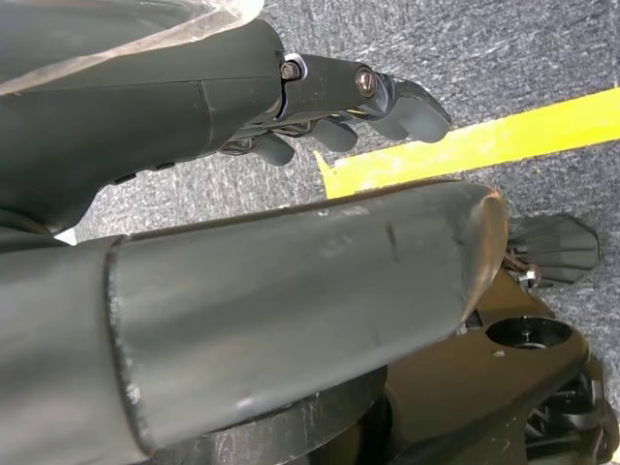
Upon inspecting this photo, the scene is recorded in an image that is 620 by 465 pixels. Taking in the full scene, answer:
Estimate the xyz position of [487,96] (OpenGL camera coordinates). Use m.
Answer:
(0.271, 0.207, -0.618)

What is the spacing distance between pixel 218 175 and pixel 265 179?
0.500 ft

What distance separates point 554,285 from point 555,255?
0.158 ft

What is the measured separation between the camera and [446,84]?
653 millimetres

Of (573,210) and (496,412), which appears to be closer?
(496,412)

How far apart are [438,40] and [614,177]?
331 mm

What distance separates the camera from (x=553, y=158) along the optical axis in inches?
22.68

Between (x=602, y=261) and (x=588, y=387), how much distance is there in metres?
0.427

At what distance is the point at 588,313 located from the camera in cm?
58.1

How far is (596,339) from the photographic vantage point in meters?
0.582

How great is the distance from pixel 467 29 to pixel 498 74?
0.278 feet

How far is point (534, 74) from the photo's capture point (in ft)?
1.882

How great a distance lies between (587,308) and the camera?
0.581 m

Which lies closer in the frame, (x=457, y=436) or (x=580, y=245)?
(x=457, y=436)

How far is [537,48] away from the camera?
0.566m

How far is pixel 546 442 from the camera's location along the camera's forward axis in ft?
0.685

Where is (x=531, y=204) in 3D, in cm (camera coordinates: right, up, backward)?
(33.3, 4.2, -60.5)

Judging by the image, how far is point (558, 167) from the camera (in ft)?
1.883

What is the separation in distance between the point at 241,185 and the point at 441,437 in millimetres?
856

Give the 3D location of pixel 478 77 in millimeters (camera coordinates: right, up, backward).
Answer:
(258, 236, -621)

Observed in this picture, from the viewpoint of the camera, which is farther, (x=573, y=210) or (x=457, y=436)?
(x=573, y=210)
